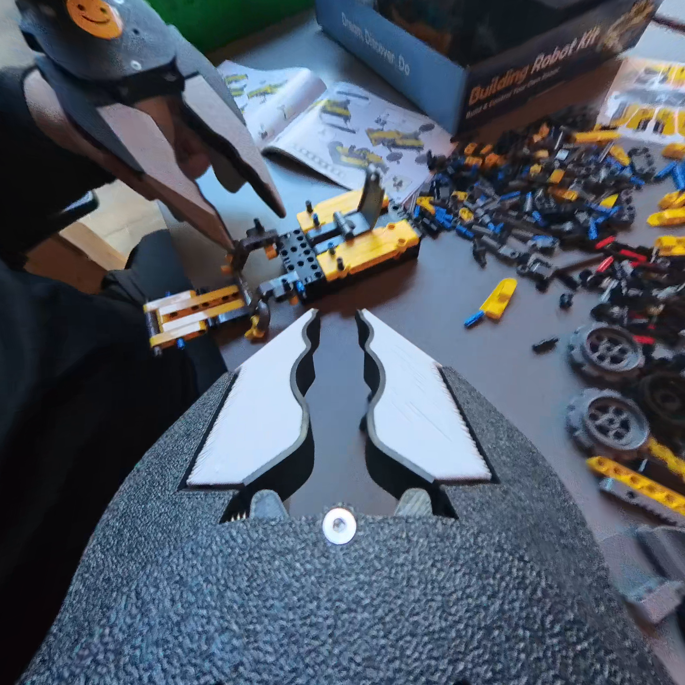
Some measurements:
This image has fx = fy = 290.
Is the point at <647, 456> farther from the camera than the blue box at <482, 74>?
No.
Need depth of the point at <242, 178> from the camera. Round it.
~0.22 m.
Estimate the distance that separates the point at <590, 278> and the blue box at <482, 74>. Round it.
~0.20 m.
Let me know the depth of the point at <683, 625>. Round it.
~0.13 m.
What's farther from the viewpoint: the point at <590, 278> or the point at <461, 501>?
The point at <590, 278>.
Compute the depth of the point at <381, 65> in camera coordinates. Round it.
~0.33 m.
